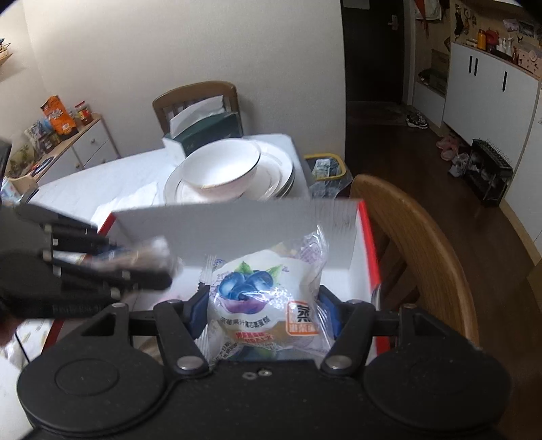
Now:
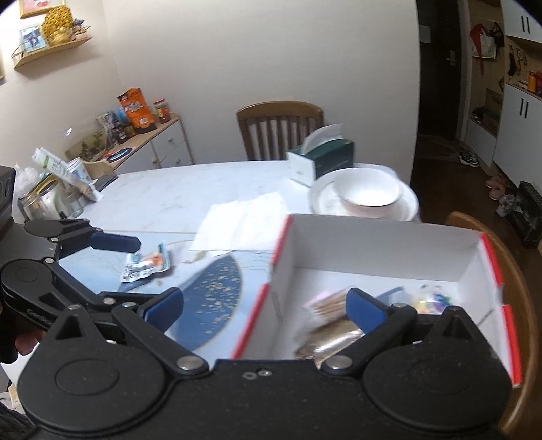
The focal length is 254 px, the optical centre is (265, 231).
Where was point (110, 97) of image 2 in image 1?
[36, 108]
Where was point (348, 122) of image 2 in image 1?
[268, 95]
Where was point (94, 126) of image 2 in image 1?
[22, 140]
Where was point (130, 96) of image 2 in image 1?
[51, 105]
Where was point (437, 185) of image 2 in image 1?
[382, 151]
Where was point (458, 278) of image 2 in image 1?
[348, 263]
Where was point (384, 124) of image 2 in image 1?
[308, 92]
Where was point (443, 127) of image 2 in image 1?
[388, 92]
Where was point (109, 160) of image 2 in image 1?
[33, 172]
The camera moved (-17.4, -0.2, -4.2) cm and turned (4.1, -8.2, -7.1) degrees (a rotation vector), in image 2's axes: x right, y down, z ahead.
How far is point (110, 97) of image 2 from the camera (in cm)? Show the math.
Match in image 1: (36, 108)
Lens distortion: too large to triangulate
Estimated depth ≈ 111.8 cm
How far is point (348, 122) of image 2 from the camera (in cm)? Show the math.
Match in image 1: (268, 95)
Lens distortion: too large to triangulate
Estimated depth ≈ 115.4 cm
